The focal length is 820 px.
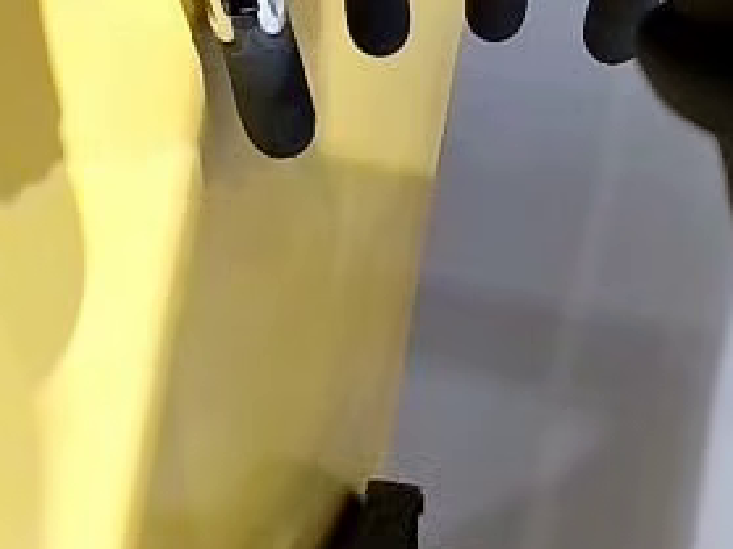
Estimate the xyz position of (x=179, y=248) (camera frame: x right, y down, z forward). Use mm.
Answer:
(-38, -6, 173)

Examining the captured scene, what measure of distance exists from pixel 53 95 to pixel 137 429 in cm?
7.6

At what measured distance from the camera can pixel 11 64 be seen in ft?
0.379

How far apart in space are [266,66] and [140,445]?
83 mm

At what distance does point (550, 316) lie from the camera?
24.24 inches

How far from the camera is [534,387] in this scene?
2.053 feet

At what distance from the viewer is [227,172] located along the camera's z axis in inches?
7.27

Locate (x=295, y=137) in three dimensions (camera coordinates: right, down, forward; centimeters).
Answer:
(-1.5, -2.9, 17.0)

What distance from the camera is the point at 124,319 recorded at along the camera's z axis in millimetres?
162

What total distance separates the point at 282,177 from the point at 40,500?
98mm

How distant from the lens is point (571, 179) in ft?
1.968

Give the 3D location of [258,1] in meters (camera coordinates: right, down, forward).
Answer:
(-0.018, -0.047, 0.137)

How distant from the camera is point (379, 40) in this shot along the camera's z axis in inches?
7.26

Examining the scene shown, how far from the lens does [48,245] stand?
0.440ft

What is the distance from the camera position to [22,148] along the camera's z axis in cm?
12.2
